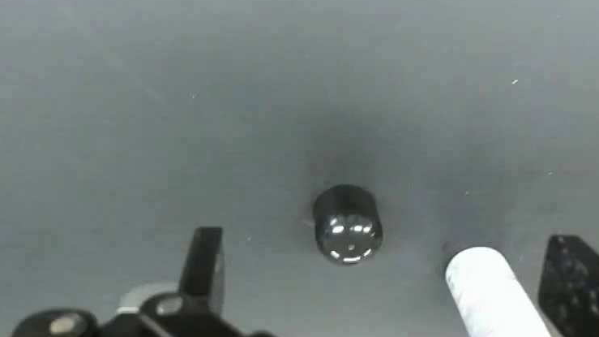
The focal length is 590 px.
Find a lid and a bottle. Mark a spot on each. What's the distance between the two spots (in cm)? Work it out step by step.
Lid: at (349, 225), depth ≈ 44.8 cm
Bottle: at (502, 316), depth ≈ 42.0 cm
Offset in the image plane ≈ 12.1 cm
Depth offset = 44.8 - 42.0 = 2.8 cm
Distance = √(offset in the image plane² + depth offset²) = √(12.1² + 2.8²) = 12.4 cm
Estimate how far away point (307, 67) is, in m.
0.438
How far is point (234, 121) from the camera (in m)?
0.457
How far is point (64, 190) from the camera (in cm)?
48.6
